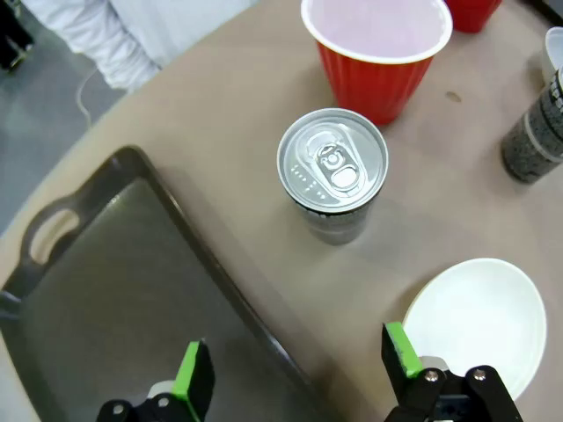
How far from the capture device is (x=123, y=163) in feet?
0.900

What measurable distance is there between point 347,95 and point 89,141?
286 millimetres

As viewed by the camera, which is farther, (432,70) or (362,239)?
(432,70)

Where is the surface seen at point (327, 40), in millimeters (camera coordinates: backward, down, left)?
(-166, -103, -27)

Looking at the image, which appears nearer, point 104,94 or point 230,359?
point 230,359

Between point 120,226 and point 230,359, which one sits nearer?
point 230,359

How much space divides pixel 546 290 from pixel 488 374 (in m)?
0.202

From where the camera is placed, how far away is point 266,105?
0.924ft

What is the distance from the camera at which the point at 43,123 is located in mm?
1437

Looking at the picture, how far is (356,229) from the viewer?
200mm

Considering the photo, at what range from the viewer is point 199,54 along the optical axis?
1.025ft

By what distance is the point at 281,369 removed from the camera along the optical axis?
226mm

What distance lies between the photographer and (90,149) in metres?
0.312

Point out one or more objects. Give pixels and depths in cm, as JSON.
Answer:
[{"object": "worktop", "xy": [220, 114], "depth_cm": 28.8}, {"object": "black can", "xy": [332, 168], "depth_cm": 14.0}]

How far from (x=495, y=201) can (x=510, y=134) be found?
0.059 metres

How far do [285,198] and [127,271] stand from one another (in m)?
0.159

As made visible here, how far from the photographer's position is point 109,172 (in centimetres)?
27.3

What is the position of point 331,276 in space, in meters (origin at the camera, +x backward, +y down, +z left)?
(-0.239, 0.046, -0.038)
